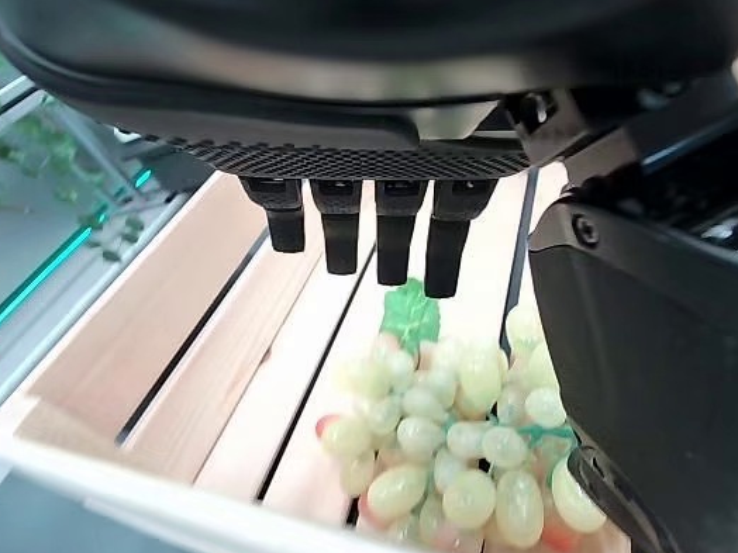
the depth at the point at (496, 427)?
A: 31.7 in B: 61.4 in C: 16.4 in D: 8.5 in
D
Distance of the point at (644, 382) relative to the point at (709, 393), in inches?
0.4 in
Please tell me whether the point at (644, 382) or the point at (404, 175) is farther from the camera.
A: the point at (404, 175) B: the point at (644, 382)
A
In this picture, how far from the camera is the point at (709, 393)?
A: 4.3 in B: 8.7 in C: 2.2 in D: 1.1 in
C
Quick one: depth of the point at (348, 369)?
A: 5.6 in B: 11.2 in
B
how far is the point at (383, 27) from the point at (172, 322) in real life
A: 3.1 in B: 7.1 in C: 4.7 in D: 10.8 in
D
In three-dimensional space, how far apart are the point at (404, 175) and the point at (496, 427)?
A: 3.6 in B: 6.8 in
B
